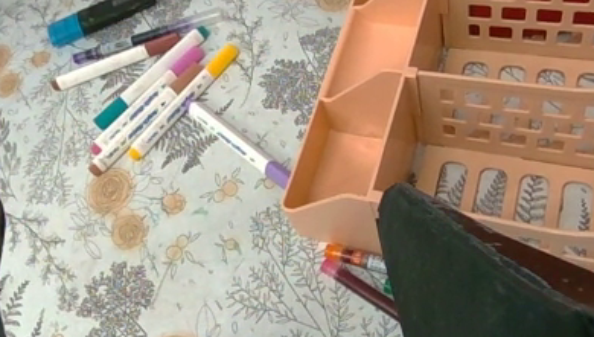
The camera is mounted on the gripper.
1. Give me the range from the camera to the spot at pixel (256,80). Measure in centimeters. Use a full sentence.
The depth of the spot at pixel (256,80) is 52.1 cm.
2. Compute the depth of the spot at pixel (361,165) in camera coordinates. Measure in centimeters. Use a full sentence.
The z-distance from the camera to the spot at pixel (361,165) is 46.3 cm.
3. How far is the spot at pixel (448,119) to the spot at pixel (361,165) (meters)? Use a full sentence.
The 3D distance between the spot at pixel (448,119) and the spot at pixel (361,165) comes to 0.070 m.
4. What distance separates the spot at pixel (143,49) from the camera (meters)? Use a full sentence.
The spot at pixel (143,49) appears at a camera distance of 0.551 m.
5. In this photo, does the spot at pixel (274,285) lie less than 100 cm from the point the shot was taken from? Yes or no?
Yes.
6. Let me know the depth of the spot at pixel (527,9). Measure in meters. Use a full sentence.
The depth of the spot at pixel (527,9) is 0.435 m.
